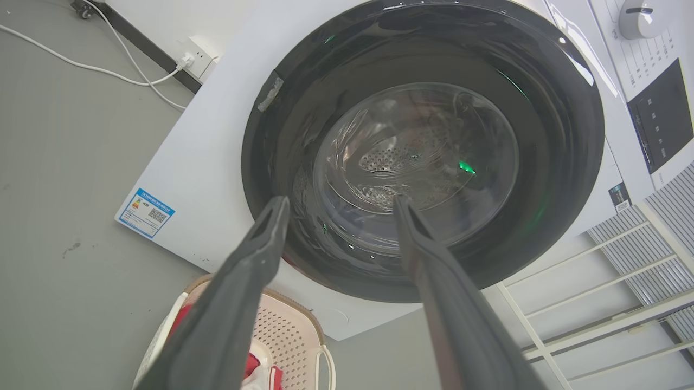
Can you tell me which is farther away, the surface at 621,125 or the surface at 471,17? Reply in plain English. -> Probably the surface at 621,125.
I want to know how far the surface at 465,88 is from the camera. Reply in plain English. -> About 12.8 inches from the camera.
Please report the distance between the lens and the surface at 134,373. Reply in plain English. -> Close to 16.1 inches.
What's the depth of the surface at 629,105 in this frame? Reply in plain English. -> It's roughly 14.1 inches from the lens.
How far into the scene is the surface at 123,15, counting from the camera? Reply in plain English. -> The camera is 33.3 inches from the surface at 123,15.
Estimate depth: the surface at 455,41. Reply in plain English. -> Around 11.3 inches.
